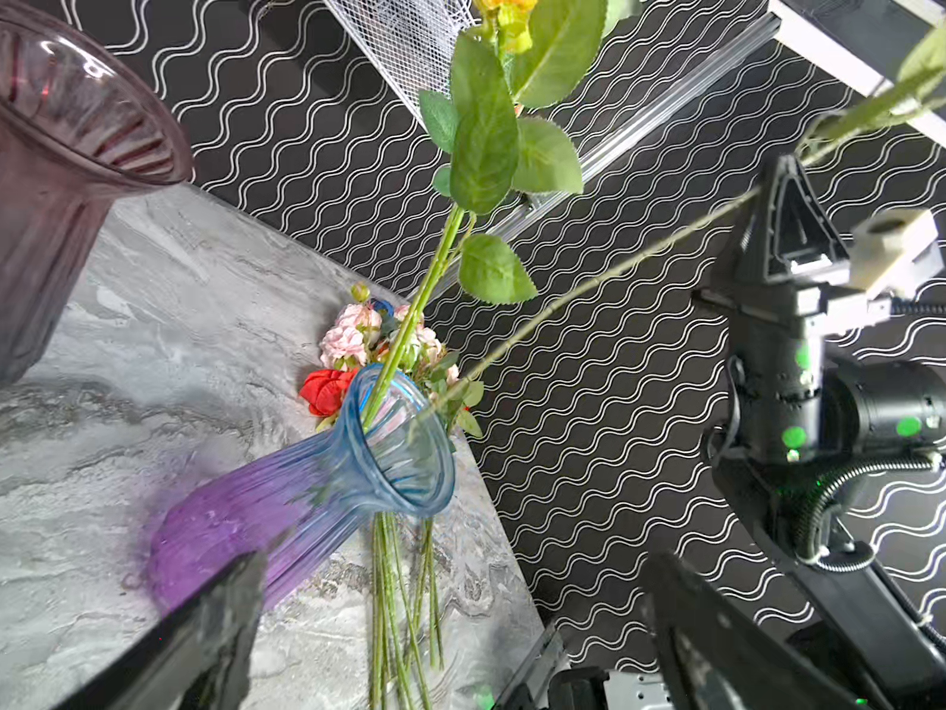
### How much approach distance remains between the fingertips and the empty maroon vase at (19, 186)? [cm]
13.8

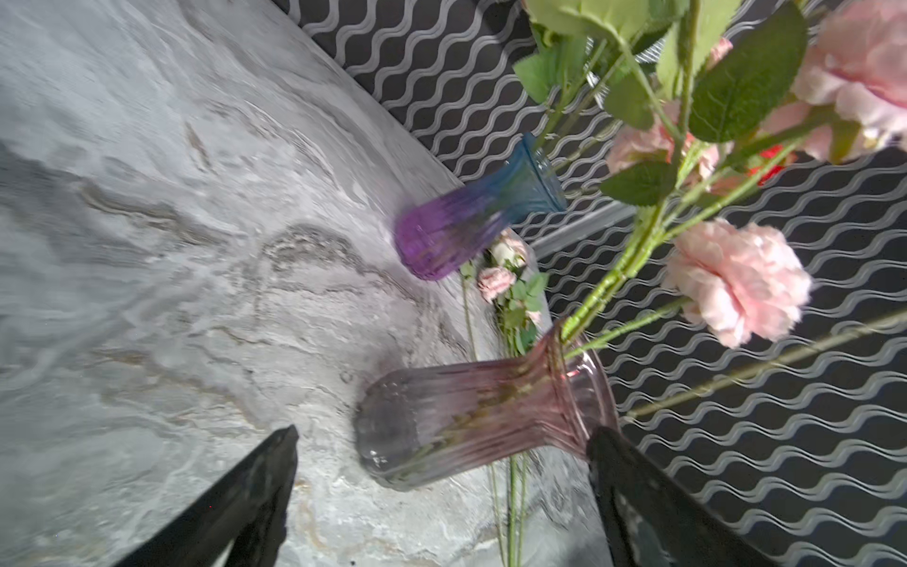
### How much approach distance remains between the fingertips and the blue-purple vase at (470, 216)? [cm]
33.3

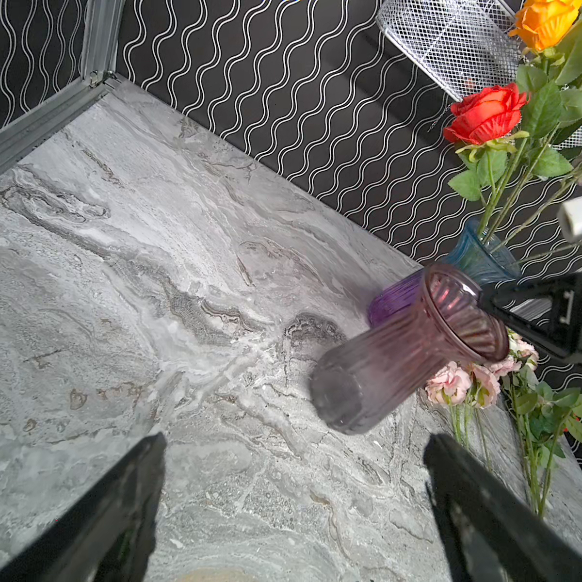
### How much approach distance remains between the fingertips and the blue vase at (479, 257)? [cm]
33.4

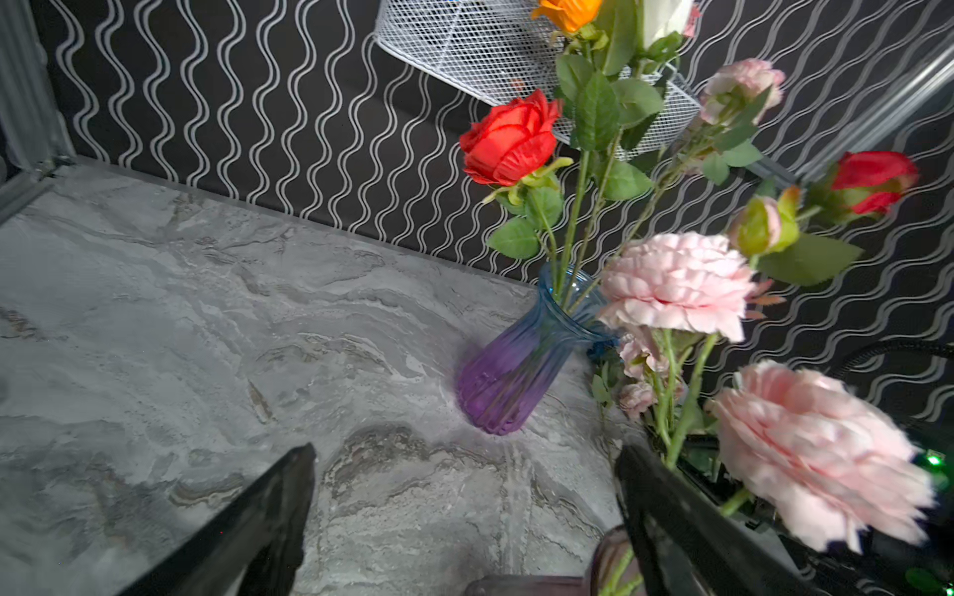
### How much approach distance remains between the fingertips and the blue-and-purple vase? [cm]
24.6

